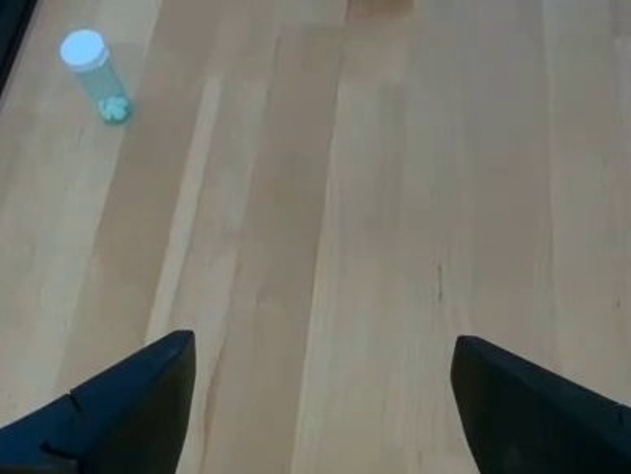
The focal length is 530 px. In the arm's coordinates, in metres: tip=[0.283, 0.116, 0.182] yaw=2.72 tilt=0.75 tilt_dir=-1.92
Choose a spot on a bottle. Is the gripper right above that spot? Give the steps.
Bottle: pixel (83, 49)
Where the gripper would land: (319, 441)
Offset right in the picture ≈ -0.135 m
Offset up in the picture ≈ 0.216 m
Picture right, in the arm's axes = (cos(yaw), sin(yaw)) = (cos(2.72), sin(2.72)) = (-0.912, 0.409)
Picture up, in the arm's axes = (-sin(yaw), cos(yaw)) = (-0.409, -0.912)
Move = offset right × picture right + offset up × picture up = -0.135 × (-0.912, 0.409) + 0.216 × (-0.409, -0.912) = (0.035, -0.252) m
New position = tip + move = (0.283, 0.116) + (0.035, -0.252) = (0.318, -0.136) m
Distance to move = √(0.035² + (-0.252)²) = 0.254 m
Lined up (within 0.02 m)? 0.254 ≥ 0.02, so no
